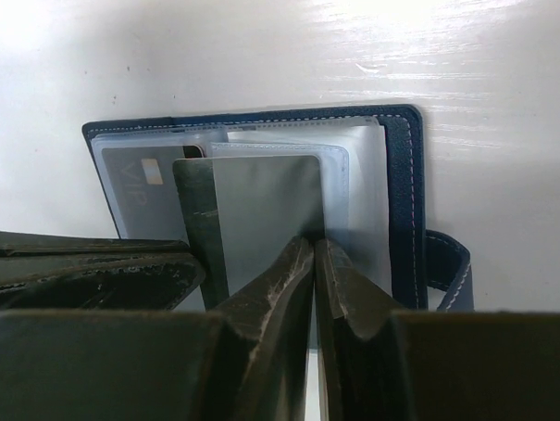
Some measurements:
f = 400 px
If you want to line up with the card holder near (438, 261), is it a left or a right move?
right
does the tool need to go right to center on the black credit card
no
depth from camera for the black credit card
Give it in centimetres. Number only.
17.5
